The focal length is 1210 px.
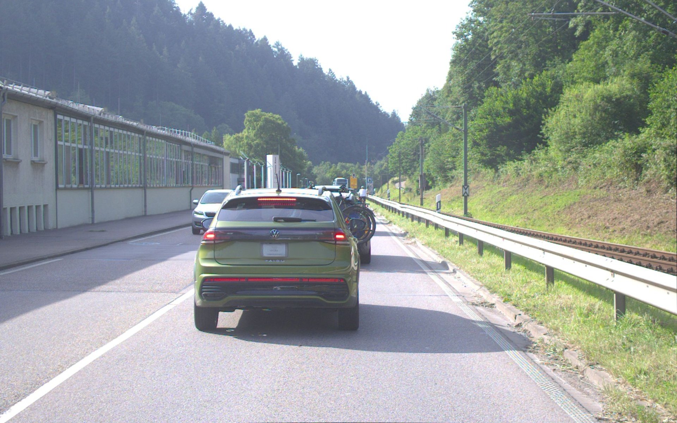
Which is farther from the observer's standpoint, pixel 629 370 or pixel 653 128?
pixel 653 128

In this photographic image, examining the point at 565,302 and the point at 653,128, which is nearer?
the point at 565,302

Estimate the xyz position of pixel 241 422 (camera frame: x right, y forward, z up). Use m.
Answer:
(-0.63, 8.01, -1.42)

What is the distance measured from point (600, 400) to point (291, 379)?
2.46m

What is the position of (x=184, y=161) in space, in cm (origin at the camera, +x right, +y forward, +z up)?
(-843, 6731, 255)

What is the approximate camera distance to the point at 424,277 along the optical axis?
70.1 ft

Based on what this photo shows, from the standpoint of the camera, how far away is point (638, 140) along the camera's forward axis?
64.5 meters

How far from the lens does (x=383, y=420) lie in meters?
8.13

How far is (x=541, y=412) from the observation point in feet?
27.8

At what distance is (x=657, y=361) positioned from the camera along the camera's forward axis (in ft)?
32.2

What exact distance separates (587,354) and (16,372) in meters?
4.96

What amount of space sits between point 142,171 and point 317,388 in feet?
149

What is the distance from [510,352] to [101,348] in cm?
388

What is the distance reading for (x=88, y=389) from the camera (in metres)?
9.20

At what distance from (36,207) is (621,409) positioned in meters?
29.7

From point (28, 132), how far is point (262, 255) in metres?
25.5

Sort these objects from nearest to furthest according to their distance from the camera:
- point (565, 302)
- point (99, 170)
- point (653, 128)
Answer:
point (565, 302)
point (99, 170)
point (653, 128)

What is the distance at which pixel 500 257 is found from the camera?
77.5ft

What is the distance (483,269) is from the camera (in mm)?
20846

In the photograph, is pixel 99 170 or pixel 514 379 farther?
pixel 99 170

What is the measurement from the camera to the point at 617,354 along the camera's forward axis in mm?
10302

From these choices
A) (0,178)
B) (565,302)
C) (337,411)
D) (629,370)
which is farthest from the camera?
(0,178)

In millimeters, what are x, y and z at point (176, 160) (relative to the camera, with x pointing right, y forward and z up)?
(-8441, 63876, 2431)
